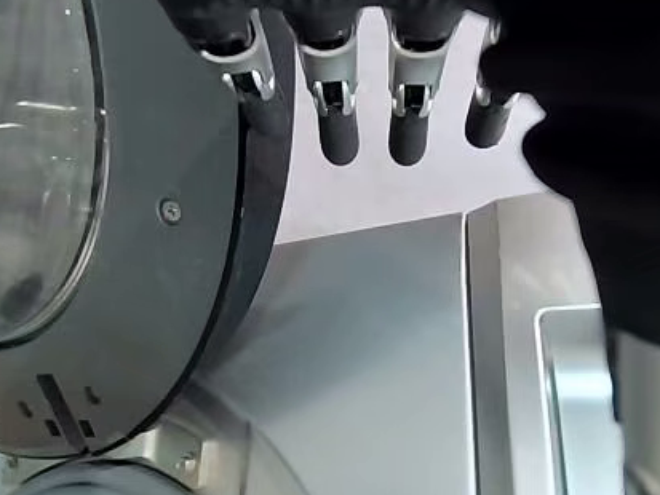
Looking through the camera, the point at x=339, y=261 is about 11 inches away.
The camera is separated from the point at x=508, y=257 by 9 inches.
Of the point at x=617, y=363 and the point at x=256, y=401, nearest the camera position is the point at x=617, y=363.
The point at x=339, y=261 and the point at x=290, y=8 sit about 8 inches from each other.
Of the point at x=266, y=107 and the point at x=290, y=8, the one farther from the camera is the point at x=266, y=107.
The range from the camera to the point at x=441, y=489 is 8 inches.
